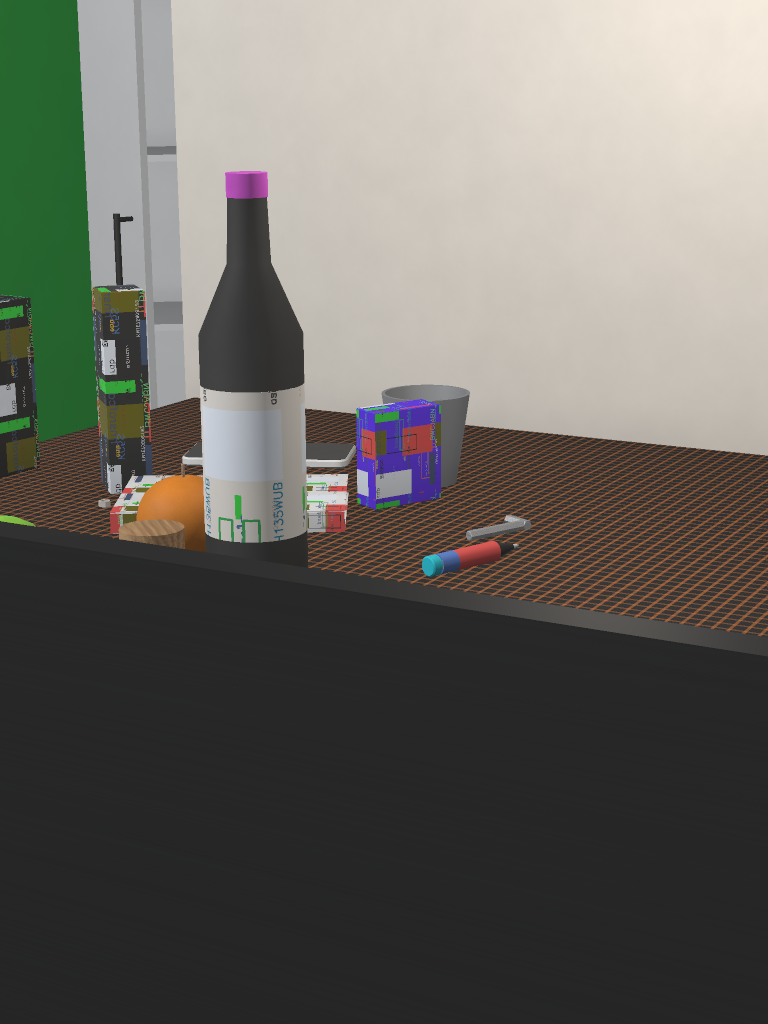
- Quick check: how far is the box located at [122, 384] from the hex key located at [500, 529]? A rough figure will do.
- The box located at [122, 384] and the hex key located at [500, 529] are 0.4 m apart.
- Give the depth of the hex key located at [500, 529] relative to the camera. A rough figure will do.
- The range from the camera to the hex key located at [500, 529] is 1.5 m.
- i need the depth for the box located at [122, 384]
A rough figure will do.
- Looking through the camera, the box located at [122, 384] is about 1.6 m away.
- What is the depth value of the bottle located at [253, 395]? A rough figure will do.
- In camera coordinates, the bottle located at [253, 395] has a depth of 1.3 m.
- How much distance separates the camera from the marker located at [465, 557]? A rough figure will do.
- The distance between the lens and the marker located at [465, 557] is 1.4 m.
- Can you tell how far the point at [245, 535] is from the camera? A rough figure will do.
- The point at [245, 535] is at a depth of 1.3 m.
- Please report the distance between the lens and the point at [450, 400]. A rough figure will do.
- Seen from the camera, the point at [450, 400] lies at a depth of 1.6 m.
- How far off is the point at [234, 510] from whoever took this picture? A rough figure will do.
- The distance from the camera to the point at [234, 510] is 1.3 m.
